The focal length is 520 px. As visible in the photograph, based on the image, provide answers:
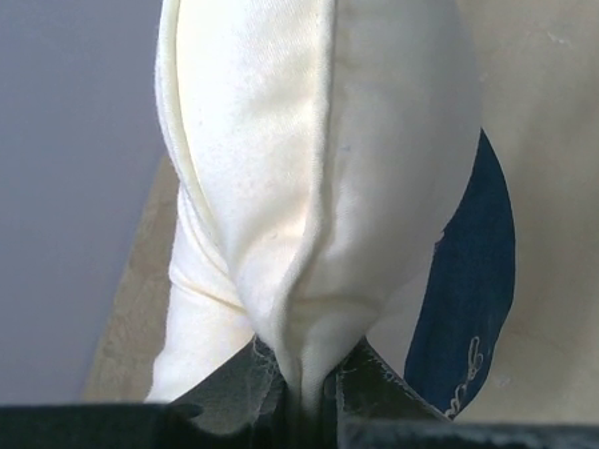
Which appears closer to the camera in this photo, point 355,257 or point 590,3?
point 355,257

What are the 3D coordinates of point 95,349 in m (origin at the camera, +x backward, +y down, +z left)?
(-0.760, 0.178, 0.287)

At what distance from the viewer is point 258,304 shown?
103mm

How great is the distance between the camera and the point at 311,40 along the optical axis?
0.354ft

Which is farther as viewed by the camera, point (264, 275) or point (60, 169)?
point (60, 169)

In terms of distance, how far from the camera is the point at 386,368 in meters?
0.09

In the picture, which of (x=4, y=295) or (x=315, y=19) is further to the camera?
(x=4, y=295)

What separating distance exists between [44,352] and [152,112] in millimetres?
346

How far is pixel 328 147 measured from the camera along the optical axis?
10.5cm

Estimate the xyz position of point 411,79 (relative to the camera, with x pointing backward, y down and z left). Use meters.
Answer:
(-0.118, -0.034, -0.026)

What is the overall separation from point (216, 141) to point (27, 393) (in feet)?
2.36

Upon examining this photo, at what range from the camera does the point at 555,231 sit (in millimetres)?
465

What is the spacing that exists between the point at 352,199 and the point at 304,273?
0.059ft

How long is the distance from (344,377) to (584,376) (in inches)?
17.26

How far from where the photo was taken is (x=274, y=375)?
0.298ft

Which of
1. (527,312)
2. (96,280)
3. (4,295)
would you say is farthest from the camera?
(96,280)

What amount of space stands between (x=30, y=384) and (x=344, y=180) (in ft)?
2.39

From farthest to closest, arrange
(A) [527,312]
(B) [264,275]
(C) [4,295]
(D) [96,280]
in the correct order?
(D) [96,280] → (C) [4,295] → (A) [527,312] → (B) [264,275]

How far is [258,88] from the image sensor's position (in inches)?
4.28

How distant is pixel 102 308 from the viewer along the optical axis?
75.4cm

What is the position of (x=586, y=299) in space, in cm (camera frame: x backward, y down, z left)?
(-44.4, 6.7, -25.8)

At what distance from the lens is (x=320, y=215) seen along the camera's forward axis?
0.10 meters
